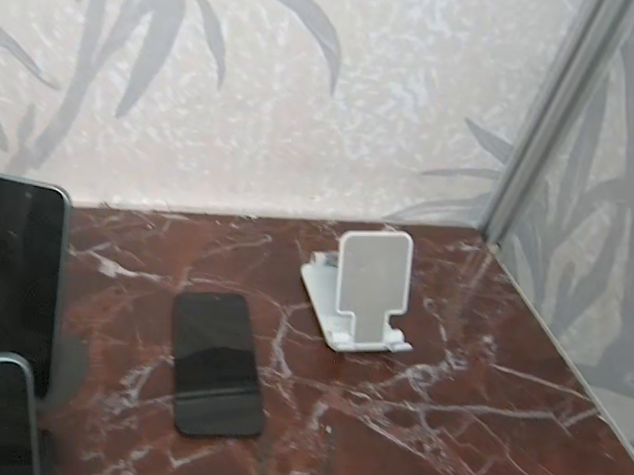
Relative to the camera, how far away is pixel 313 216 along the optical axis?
2.328 feet

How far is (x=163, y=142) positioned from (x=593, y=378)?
0.508 meters

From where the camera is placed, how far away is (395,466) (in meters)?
0.425

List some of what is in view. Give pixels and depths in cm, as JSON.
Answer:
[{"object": "black phone", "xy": [216, 361], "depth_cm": 44.8}]

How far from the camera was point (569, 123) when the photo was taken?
678mm

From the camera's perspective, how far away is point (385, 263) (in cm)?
49.5

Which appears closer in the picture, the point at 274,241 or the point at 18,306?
the point at 18,306

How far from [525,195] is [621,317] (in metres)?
0.179

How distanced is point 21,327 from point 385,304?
0.309 meters

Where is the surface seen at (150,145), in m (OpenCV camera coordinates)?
(-0.194, -0.100, 0.605)

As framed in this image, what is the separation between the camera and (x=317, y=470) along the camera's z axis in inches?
15.83

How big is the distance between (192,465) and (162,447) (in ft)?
0.087

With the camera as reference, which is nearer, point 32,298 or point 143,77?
point 32,298

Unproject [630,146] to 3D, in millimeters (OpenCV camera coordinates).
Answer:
(284, -77, 609)

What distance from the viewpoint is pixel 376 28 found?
0.601 meters

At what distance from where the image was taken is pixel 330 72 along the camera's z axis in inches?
24.17

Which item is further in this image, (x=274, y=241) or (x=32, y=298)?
(x=274, y=241)

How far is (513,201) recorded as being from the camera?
0.723 metres
